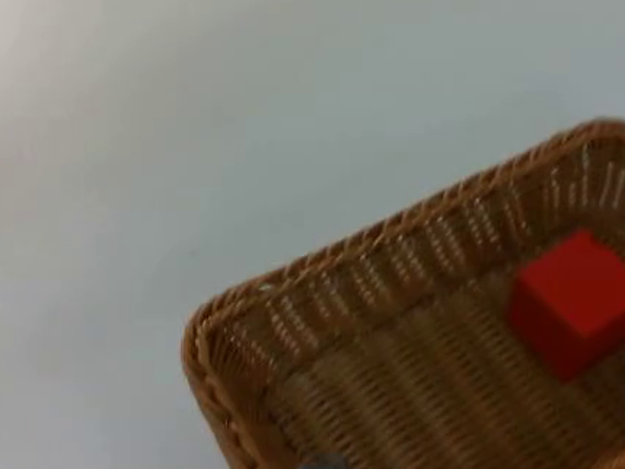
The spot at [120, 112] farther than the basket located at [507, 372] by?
14.7 cm.
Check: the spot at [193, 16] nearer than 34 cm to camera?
No.
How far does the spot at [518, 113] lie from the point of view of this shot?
58.3 cm.
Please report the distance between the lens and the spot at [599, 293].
42.1 cm.
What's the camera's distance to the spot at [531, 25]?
63.2 cm.
